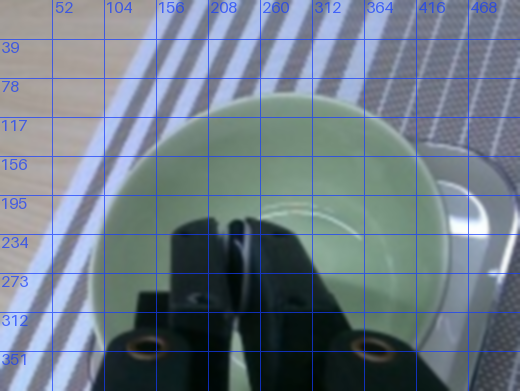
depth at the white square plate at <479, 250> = 219 mm
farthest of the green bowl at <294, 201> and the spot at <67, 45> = the spot at <67, 45>
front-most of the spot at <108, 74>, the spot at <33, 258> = the spot at <33, 258>
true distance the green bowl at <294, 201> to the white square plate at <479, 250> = 73 mm
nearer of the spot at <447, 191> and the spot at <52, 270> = the spot at <447, 191>
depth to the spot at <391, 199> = 194 mm
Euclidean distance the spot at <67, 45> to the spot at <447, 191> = 278 mm
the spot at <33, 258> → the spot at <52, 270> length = 18 mm
